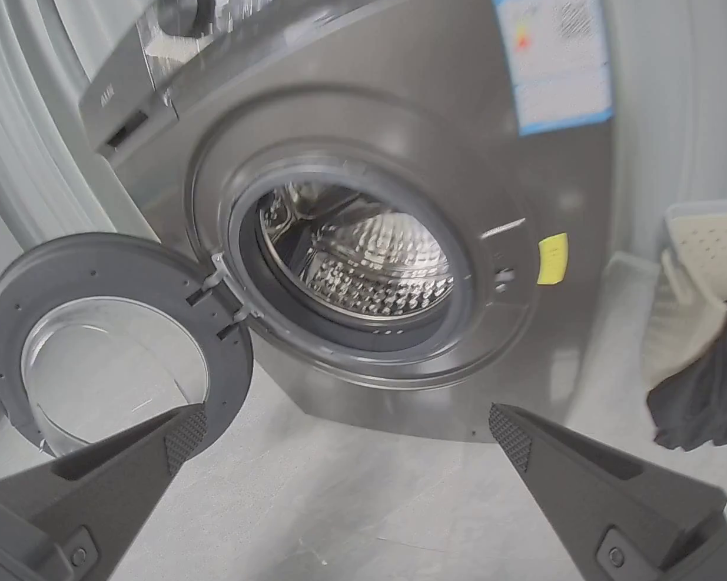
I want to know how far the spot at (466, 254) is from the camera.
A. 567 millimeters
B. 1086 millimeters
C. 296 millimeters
C
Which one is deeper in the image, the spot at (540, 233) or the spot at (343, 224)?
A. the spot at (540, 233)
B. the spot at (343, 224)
B
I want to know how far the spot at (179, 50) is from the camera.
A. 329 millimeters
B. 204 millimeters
B
